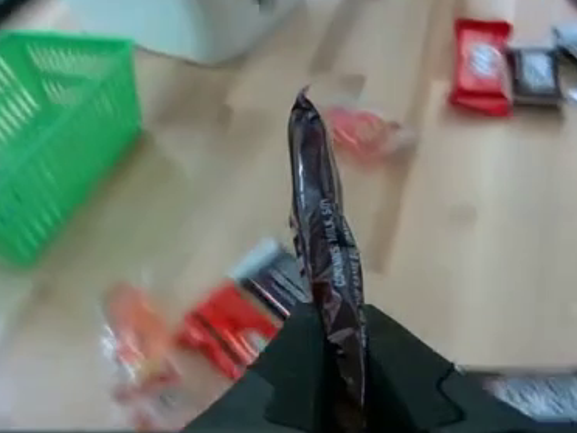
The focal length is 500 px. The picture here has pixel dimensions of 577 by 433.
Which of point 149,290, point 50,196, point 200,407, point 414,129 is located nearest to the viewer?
point 200,407

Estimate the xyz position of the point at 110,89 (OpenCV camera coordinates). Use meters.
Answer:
(-0.103, -0.073, 0.292)

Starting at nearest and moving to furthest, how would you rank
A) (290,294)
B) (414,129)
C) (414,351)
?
1. (414,351)
2. (290,294)
3. (414,129)

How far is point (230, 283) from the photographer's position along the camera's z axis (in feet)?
0.788

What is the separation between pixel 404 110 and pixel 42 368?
24.3cm

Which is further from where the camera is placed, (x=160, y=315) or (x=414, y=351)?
(x=160, y=315)

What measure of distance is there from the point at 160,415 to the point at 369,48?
0.911 ft

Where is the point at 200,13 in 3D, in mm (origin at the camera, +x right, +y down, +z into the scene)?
(-59, -135, 341)

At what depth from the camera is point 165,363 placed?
216mm

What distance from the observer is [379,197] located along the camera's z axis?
0.876 feet

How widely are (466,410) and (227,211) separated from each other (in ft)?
0.734

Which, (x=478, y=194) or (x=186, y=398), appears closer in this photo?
(x=186, y=398)

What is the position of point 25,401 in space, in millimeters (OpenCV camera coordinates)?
(-117, 82, 219)

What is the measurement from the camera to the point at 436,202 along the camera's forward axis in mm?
259

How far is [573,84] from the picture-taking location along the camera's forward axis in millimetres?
303

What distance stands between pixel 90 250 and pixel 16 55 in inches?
6.43

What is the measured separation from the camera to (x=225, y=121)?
1.081 ft

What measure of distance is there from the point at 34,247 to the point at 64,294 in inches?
1.36

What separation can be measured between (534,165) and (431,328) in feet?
0.376

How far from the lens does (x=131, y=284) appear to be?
9.96 inches

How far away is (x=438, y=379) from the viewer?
0.229 feet

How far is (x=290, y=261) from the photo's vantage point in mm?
241
